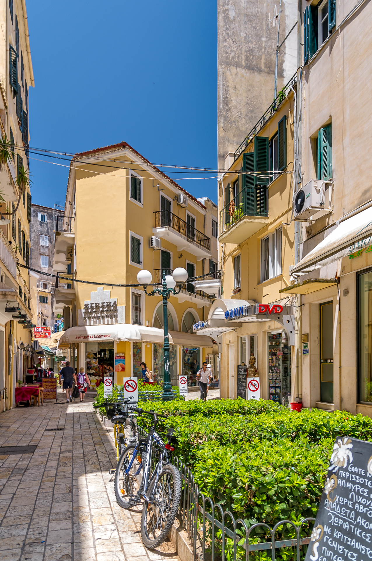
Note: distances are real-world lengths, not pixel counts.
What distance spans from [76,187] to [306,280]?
20.6 m

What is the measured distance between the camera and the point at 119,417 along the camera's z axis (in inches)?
276

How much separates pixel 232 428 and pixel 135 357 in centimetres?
2123

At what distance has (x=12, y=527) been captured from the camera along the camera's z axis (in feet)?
18.3

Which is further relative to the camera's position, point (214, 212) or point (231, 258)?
point (214, 212)

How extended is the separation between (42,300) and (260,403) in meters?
51.2

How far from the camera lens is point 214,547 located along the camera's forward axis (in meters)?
3.88

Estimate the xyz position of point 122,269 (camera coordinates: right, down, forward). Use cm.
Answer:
(-354, -61, 2633)

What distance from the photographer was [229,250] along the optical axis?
2098cm

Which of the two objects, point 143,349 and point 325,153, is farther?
point 143,349

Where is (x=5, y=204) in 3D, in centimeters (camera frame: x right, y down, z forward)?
(-587, -248, 1541)

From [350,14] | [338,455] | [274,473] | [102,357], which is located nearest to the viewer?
[338,455]

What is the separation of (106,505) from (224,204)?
16.6 m

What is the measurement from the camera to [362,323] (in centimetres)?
976

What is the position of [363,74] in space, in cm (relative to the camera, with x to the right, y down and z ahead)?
(364, -422, 973)

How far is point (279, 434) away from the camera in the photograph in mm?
5496

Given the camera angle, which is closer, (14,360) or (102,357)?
(14,360)

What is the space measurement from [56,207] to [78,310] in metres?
31.4

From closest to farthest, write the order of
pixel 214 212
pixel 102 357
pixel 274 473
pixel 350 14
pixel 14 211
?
pixel 274 473 → pixel 350 14 → pixel 14 211 → pixel 102 357 → pixel 214 212

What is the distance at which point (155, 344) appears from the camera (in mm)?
28047

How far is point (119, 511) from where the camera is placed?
6.16 m

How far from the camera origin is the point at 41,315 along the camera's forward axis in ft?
183

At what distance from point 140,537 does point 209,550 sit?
4.85 feet
